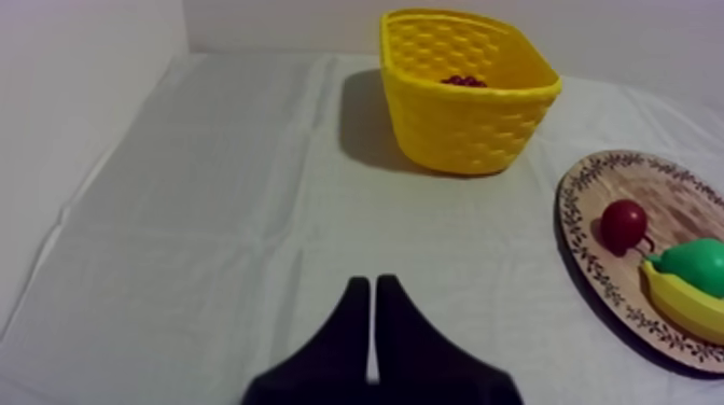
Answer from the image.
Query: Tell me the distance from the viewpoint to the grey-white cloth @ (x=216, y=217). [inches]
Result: Around 15.4 in.
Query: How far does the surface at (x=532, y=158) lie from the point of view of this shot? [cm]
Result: About 47.4 cm from the camera.
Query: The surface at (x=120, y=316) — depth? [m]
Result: That's 0.303 m.
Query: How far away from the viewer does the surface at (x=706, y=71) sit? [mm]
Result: Its depth is about 600 mm.
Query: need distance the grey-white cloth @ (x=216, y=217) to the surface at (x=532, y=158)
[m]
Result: Approximately 0.366 m.
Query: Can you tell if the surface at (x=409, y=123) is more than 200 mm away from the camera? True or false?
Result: true
